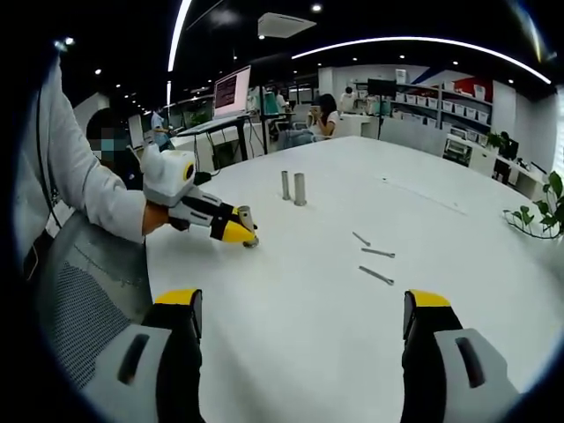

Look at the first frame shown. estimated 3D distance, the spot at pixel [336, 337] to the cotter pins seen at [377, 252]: 6 in.
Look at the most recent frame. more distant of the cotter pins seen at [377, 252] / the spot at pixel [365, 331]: The cotter pins seen at [377, 252].
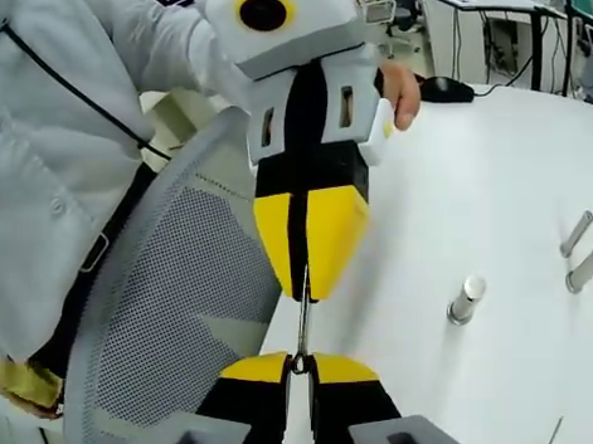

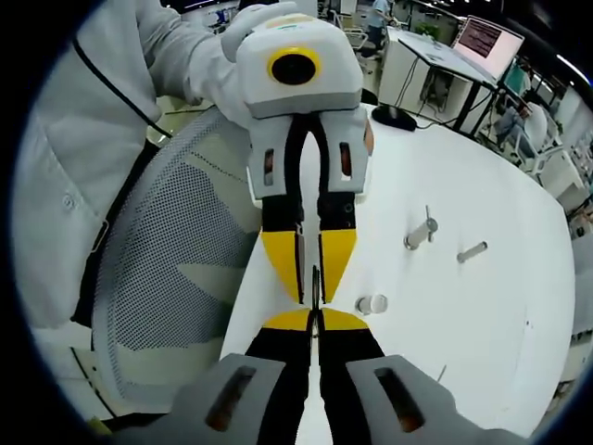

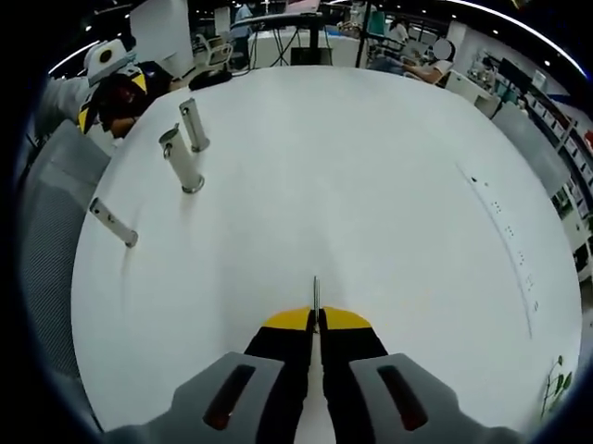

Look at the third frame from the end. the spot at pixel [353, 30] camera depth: 4 in.
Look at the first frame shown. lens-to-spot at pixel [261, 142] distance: 83 in.
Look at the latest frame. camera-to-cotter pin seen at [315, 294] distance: 5 in.
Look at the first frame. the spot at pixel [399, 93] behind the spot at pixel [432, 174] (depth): 126 in.
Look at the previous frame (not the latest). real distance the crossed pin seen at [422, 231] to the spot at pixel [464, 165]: 11 in.
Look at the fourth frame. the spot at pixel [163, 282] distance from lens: 5 in.
